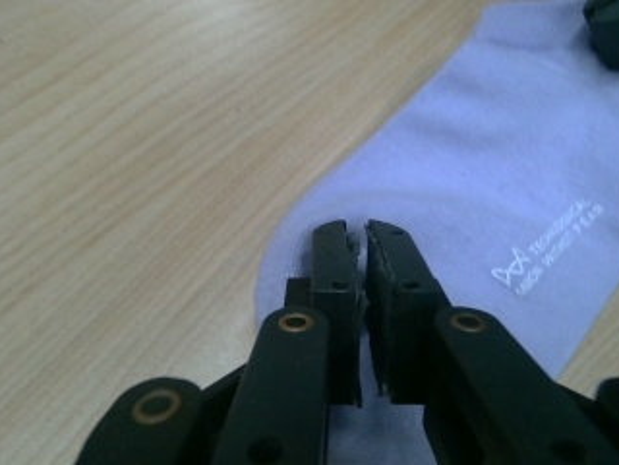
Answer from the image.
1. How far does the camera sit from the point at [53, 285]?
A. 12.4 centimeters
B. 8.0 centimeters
A
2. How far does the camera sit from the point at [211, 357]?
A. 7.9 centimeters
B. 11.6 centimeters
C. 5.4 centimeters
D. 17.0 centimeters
B
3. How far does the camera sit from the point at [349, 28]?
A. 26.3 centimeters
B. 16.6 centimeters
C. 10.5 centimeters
B
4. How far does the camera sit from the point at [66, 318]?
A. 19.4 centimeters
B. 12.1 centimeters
B
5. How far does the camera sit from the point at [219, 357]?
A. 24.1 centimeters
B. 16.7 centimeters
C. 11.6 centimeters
C
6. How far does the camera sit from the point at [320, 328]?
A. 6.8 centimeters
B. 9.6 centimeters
A
